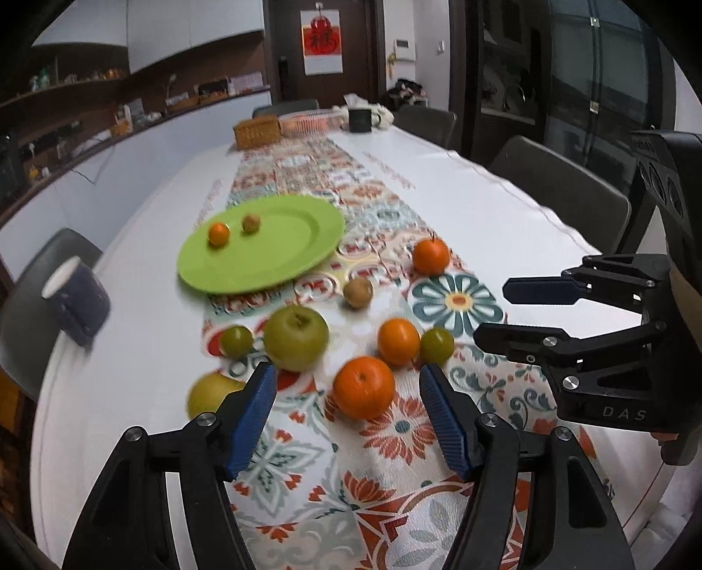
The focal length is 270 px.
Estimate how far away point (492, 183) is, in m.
0.484
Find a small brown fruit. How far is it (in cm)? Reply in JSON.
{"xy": [251, 222], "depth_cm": 33.8}
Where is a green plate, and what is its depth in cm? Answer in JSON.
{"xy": [281, 263], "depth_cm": 29.2}
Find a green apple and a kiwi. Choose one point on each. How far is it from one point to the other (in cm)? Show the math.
Green apple: at (296, 338), depth ≈ 17.7 cm
Kiwi: at (358, 293), depth ≈ 23.2 cm
Offset across the image ≈ 5.3 cm
Depth offset = 23.2 - 17.7 = 5.5 cm
Total distance = √(offset across the image² + depth offset²) = √(5.3² + 5.5²) = 7.6 cm
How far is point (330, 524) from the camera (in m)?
0.122
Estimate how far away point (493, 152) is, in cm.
177.7
